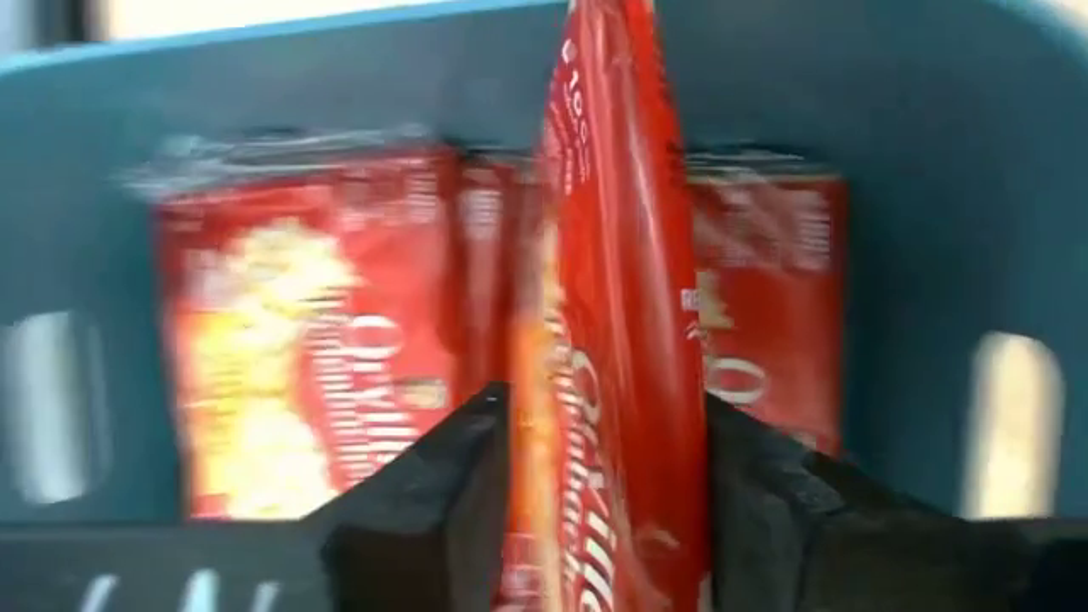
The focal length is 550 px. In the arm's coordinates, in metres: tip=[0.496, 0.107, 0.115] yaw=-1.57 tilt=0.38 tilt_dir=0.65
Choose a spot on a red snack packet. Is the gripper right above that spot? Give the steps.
Red snack packet: pixel (609, 419)
Going straight down, the gripper lands at: (599, 407)
Offset right in the image: about 0.005 m
Offset up in the image: about 0.004 m
Image right, in the arm's axes = (cos(yaw), sin(yaw)) = (cos(-1.57), sin(-1.57)) = (0.001, -1.000)
Image up, in the arm's axes = (-sin(yaw), cos(yaw)) = (1.000, 0.001)
Move = offset right * image right + offset up * image up = 0.005 * (0.001, -1.000) + 0.004 * (1.000, 0.001) = (0.004, -0.005) m
New position = tip + move = (0.496, 0.107) + (0.004, -0.005) = (0.500, 0.102) m
Length of the move = sqrt(0.004^2 + (-0.005)^2) = 0.006 m
Lined up (within 0.02 m)? 0.006 < 0.02, so yes
